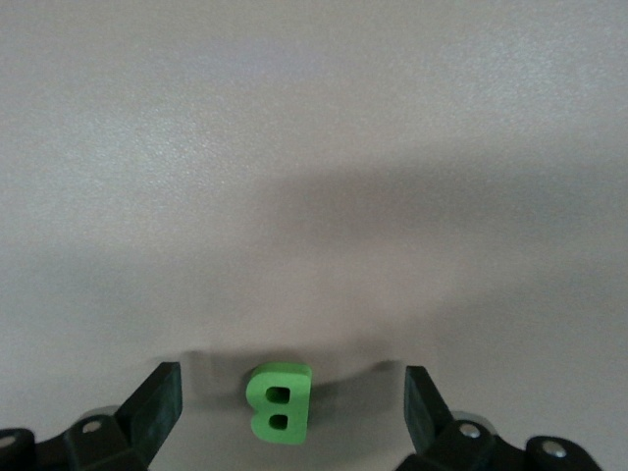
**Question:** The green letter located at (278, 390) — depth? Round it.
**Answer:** 15 cm

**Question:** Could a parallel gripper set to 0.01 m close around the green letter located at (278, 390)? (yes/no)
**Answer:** no

